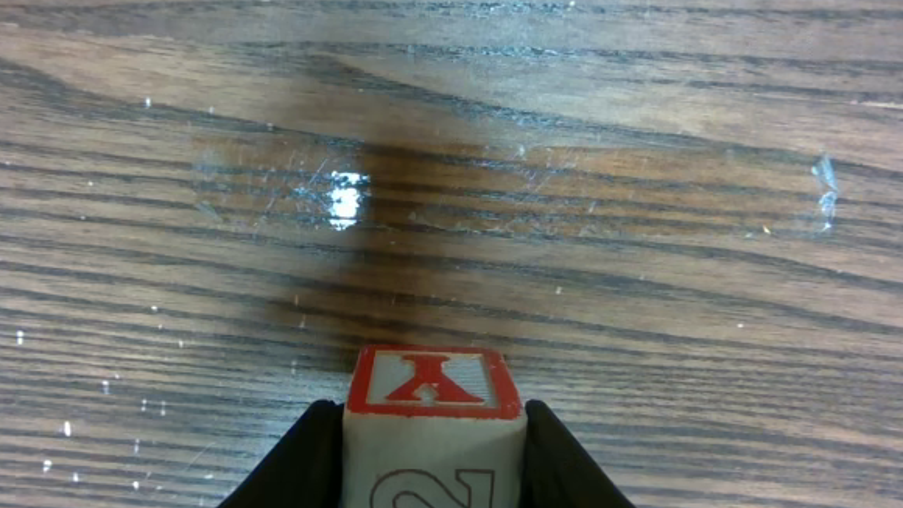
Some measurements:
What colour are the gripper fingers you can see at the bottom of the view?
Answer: Black
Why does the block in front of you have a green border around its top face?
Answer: The border is red, not green.
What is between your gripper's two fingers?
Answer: A lettered block
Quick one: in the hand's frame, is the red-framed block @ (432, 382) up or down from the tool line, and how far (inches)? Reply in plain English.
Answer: Around 0.5 inches up, I think.
